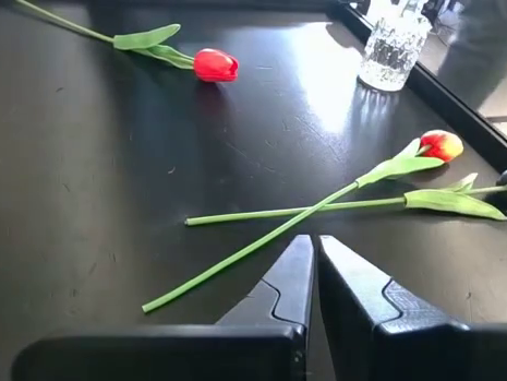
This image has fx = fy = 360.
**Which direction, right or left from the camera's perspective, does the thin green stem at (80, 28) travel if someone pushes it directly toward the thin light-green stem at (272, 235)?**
right

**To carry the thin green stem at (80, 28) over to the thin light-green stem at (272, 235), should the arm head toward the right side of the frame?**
yes

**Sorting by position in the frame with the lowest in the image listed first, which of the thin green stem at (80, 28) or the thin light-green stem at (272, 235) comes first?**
the thin light-green stem

